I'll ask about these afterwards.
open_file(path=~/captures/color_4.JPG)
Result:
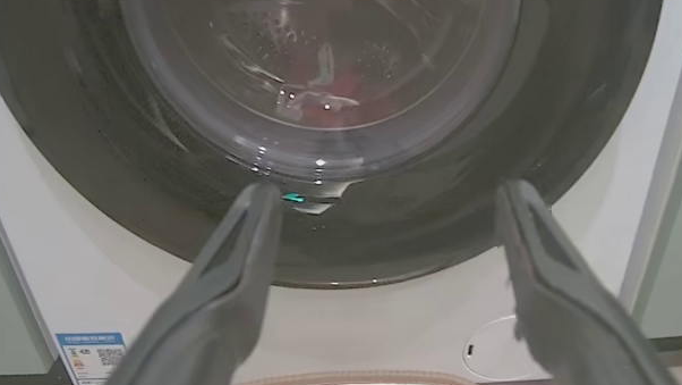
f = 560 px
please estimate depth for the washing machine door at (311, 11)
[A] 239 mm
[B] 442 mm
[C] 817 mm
B

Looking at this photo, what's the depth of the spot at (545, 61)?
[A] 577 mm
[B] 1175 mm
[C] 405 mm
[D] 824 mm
C

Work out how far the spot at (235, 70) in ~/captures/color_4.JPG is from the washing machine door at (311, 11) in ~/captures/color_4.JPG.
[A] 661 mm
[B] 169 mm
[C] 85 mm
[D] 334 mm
C

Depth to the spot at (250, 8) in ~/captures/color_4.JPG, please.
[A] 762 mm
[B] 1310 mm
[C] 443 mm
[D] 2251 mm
C

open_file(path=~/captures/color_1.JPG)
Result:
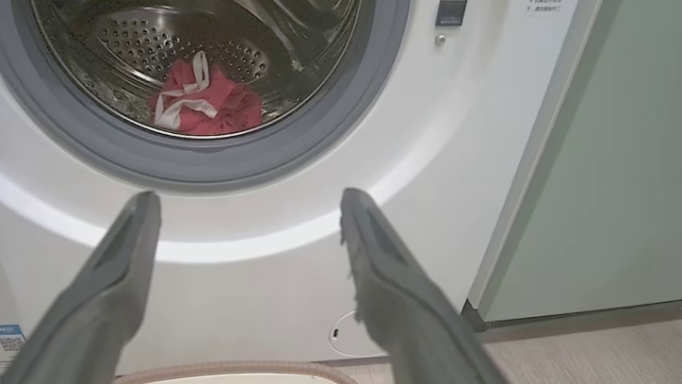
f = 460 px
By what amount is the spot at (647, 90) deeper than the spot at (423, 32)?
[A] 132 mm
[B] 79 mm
B

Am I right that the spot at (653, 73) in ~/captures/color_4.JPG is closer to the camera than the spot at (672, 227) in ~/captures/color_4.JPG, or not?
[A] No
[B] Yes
B

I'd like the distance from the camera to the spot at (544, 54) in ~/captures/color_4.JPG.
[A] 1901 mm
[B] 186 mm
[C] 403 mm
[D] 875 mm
C

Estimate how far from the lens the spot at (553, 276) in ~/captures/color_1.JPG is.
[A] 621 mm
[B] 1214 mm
A

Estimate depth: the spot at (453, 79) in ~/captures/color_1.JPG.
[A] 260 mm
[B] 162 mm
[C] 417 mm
C

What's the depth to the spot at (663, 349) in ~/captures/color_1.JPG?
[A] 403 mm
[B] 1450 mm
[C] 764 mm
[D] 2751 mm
C

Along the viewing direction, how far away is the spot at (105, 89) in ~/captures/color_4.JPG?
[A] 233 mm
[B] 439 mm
B

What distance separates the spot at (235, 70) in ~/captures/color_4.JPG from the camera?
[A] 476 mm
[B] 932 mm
A

